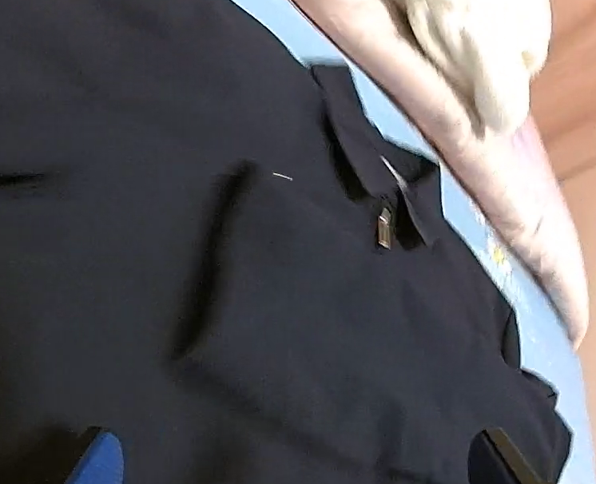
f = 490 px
(1) Farther one, the spot at <423, 232> or the spot at <168, 211>?
Solution: spot at <423, 232>
(2) What distance is the spot at <524, 135> from the camera at? In centimetres, please. Number only.
Solution: 75.0
(3) depth from camera for the navy zip jacket seen at <59, 99>
In centimetres, please. Number only.
Solution: 16.3
